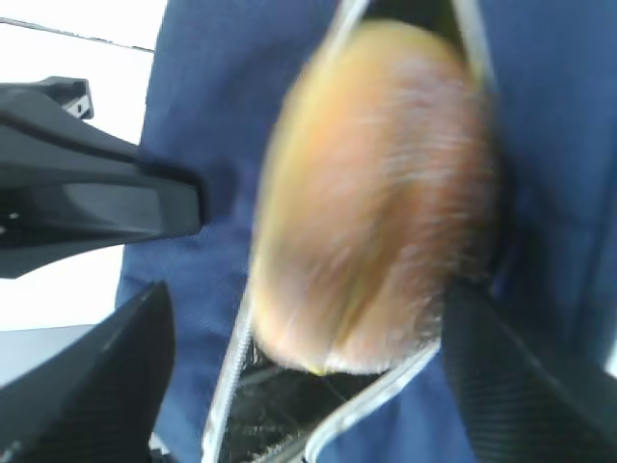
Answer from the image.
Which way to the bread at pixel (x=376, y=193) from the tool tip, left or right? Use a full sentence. To center on the bread at pixel (x=376, y=193), the arm must translate right.
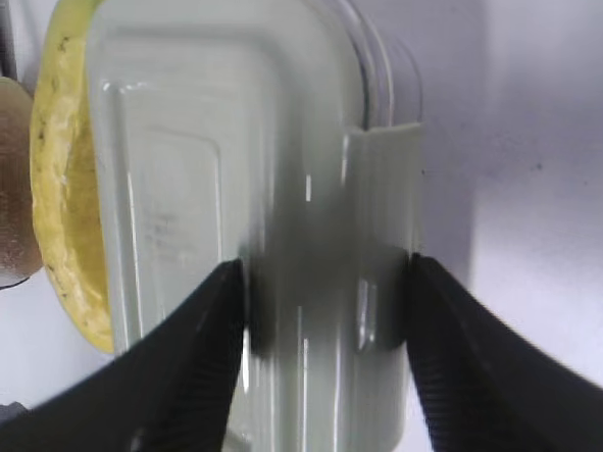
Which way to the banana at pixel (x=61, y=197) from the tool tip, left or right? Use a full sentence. To center on the banana at pixel (x=61, y=197), the arm must translate left.
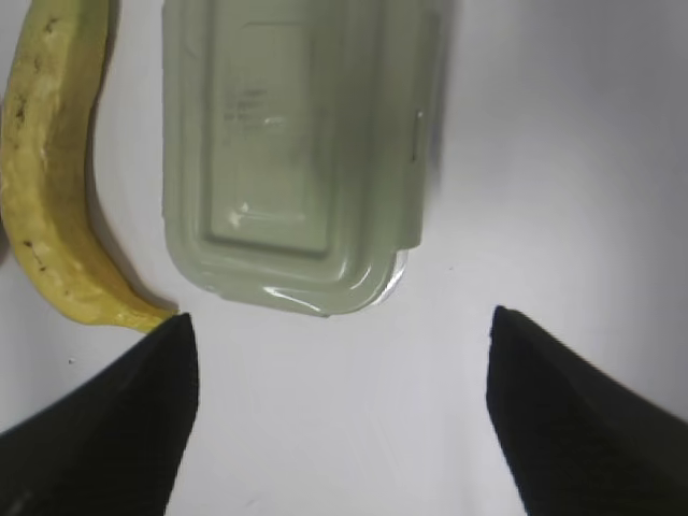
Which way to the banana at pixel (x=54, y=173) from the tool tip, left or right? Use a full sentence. To center on the banana at pixel (x=54, y=173), the arm must translate left.
